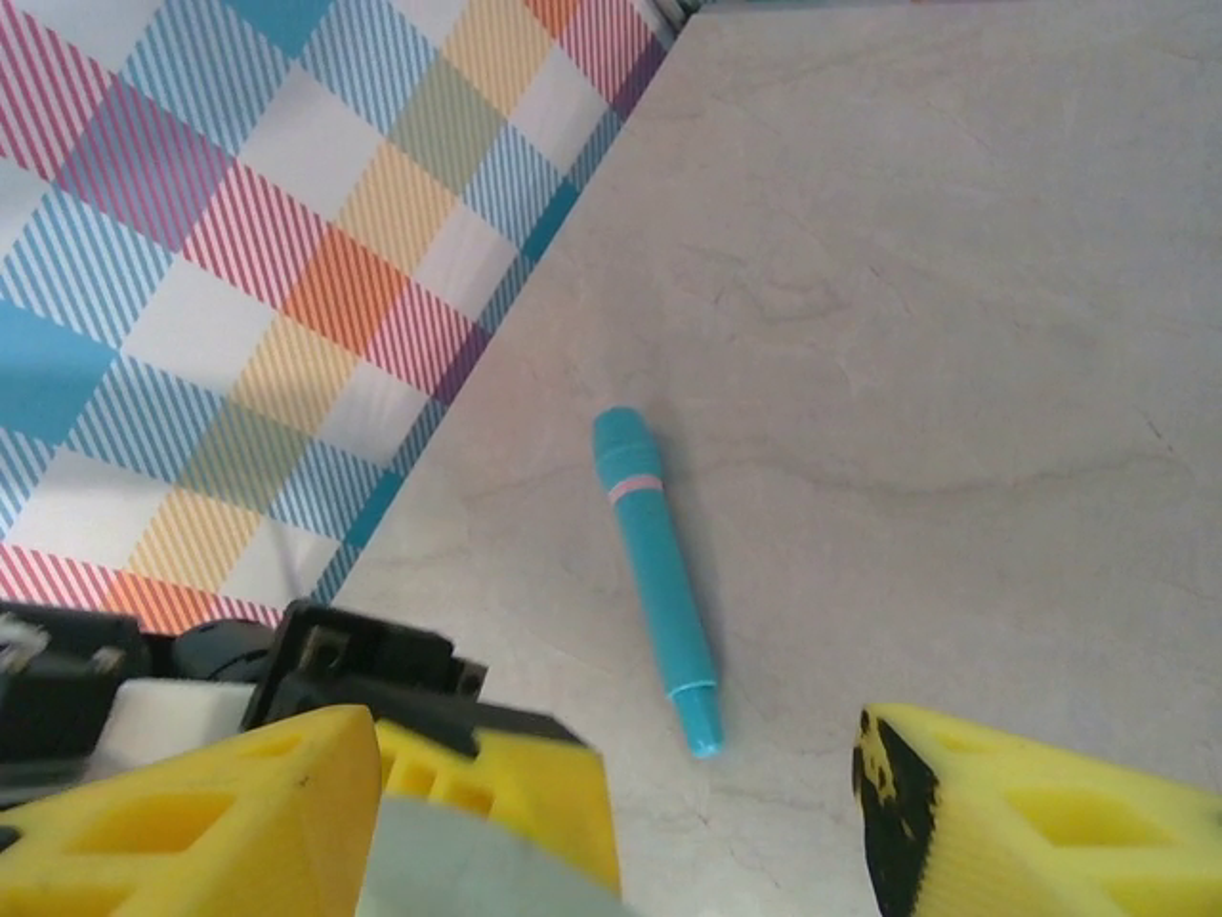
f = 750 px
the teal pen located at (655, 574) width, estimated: 3 centimeters
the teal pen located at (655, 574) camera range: 47 centimeters
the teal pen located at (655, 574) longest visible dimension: 24 centimeters
